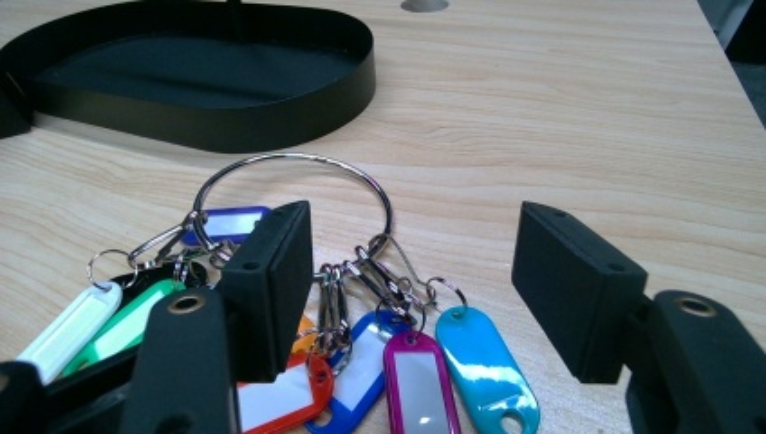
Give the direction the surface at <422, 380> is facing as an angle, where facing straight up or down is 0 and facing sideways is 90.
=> 11 deg
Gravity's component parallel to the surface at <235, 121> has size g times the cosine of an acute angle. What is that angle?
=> 1 deg
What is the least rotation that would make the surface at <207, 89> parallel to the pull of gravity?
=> 89 deg
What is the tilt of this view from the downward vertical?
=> 45 deg
